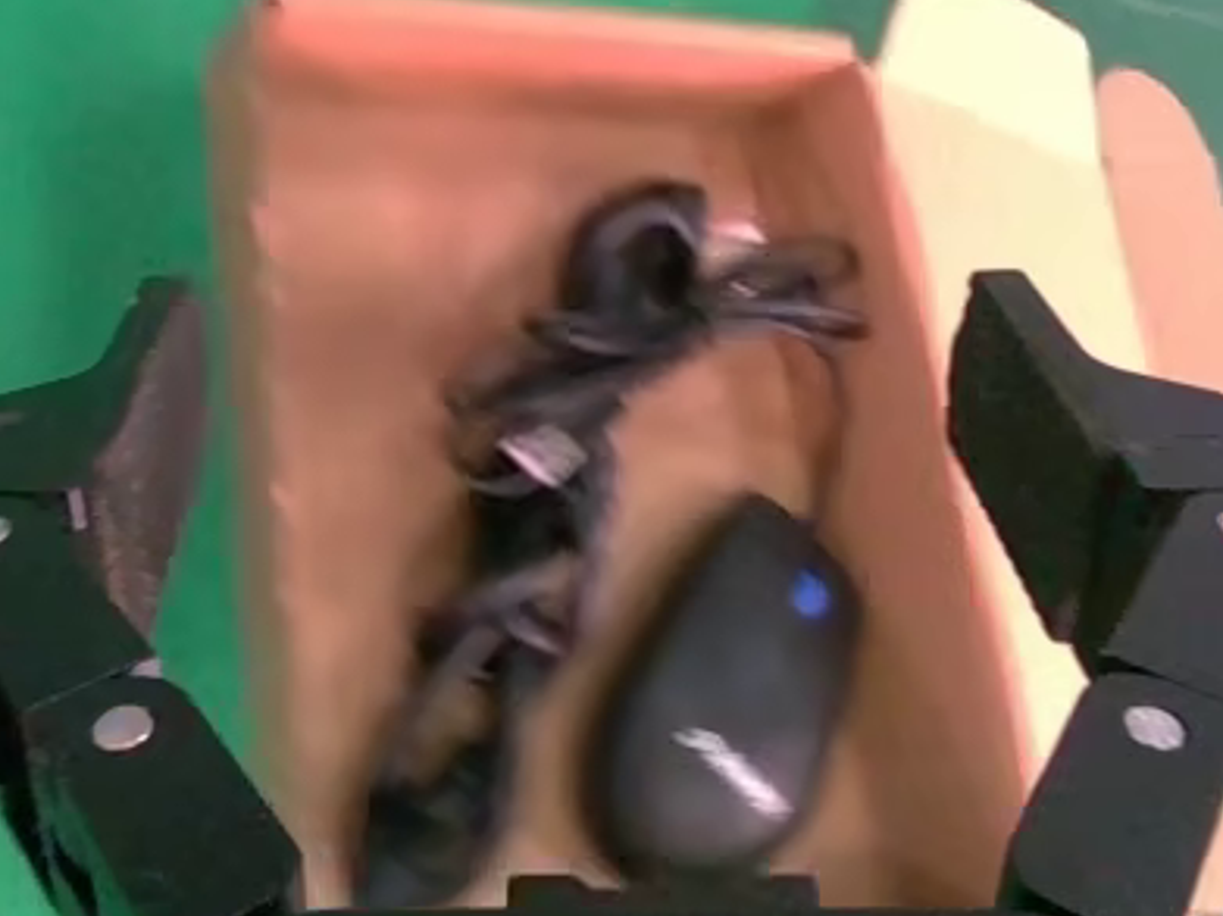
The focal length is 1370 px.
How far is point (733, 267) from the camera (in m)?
0.36
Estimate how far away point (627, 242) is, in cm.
35.1
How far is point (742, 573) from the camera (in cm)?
34.6
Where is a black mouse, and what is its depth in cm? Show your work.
Location: (727, 698)
Edges: (633, 650), (828, 756)
Apparent span = √((828 - 633)² + (756 - 650)²) = 222 px
Real span ≈ 5.6 cm
Distance = focal length × real span / apparent span = 1370 × 5.6 / 222 = 34.6 cm
